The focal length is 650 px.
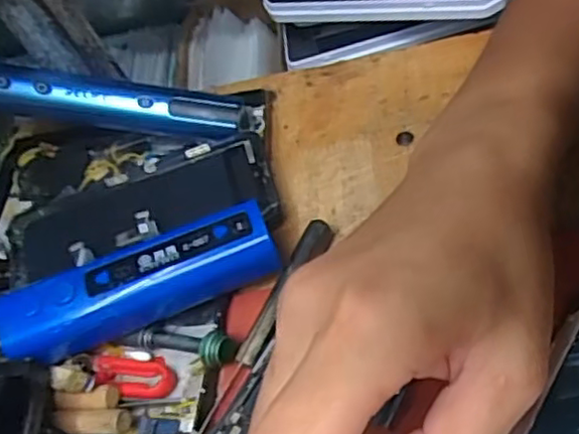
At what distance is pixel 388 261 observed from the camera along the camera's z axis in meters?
0.186

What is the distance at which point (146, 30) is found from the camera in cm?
71.0

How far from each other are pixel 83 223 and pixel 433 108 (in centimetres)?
21.8

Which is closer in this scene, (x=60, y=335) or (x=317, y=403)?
(x=317, y=403)

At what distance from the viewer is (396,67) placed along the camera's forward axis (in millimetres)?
430

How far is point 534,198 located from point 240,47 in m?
0.480

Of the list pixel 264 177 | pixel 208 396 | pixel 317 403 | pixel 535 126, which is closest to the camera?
pixel 317 403

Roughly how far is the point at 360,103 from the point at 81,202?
0.586ft

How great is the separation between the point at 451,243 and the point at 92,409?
0.214 meters

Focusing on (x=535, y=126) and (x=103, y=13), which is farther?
(x=103, y=13)

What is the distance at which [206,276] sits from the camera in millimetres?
336

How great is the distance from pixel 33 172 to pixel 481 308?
0.362m

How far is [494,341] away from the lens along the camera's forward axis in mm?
187

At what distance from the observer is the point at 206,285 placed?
339 millimetres

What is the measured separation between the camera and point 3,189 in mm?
463

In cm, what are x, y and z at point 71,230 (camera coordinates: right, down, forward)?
(-12.1, 0.8, 40.5)

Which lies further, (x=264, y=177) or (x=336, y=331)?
(x=264, y=177)

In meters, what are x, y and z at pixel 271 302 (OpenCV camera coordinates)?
(-0.007, 0.043, 0.337)

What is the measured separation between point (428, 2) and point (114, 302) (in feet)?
0.856

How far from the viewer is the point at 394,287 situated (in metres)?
0.176

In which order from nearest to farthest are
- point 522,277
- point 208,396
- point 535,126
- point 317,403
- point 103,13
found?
point 317,403, point 522,277, point 535,126, point 208,396, point 103,13

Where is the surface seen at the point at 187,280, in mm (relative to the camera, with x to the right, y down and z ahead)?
(-47, 31, 334)

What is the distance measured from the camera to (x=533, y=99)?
22.5 cm
